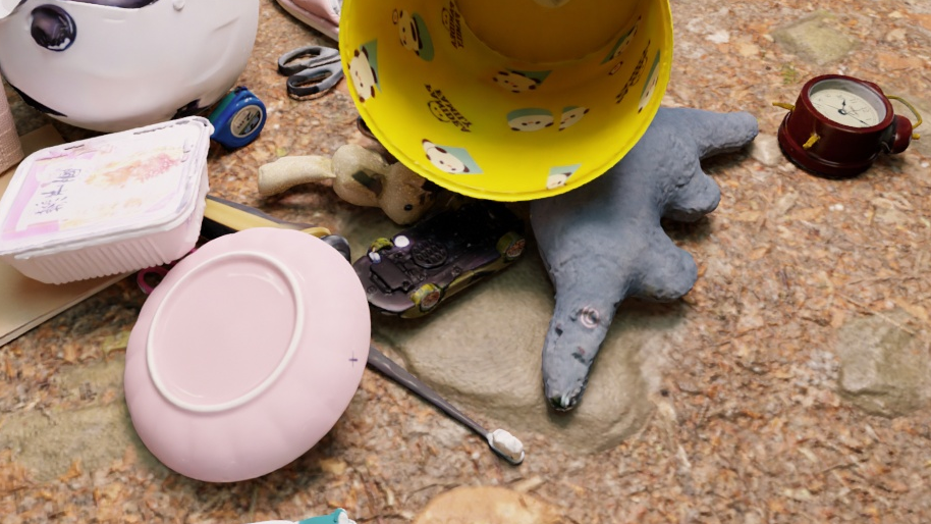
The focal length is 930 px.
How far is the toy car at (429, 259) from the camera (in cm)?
73.9
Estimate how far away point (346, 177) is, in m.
0.761
